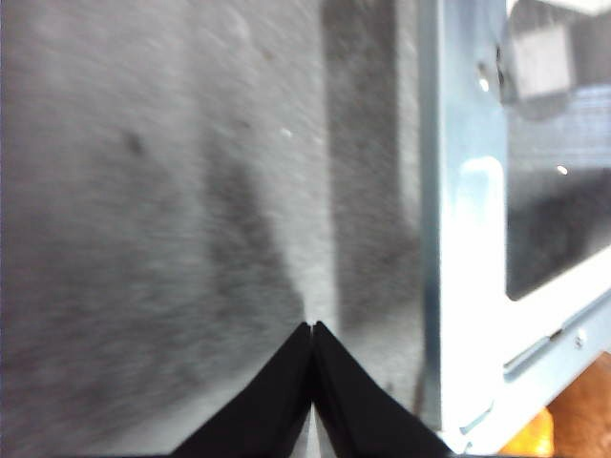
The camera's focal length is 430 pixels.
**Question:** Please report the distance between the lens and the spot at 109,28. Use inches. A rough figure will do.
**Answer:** 4in

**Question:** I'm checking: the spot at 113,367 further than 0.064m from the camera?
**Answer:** yes

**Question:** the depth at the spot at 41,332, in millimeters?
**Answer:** 89mm

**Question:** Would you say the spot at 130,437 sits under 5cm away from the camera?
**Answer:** no

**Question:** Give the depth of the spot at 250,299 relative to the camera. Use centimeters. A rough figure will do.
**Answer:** 12cm

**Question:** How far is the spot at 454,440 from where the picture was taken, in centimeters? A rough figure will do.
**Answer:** 11cm

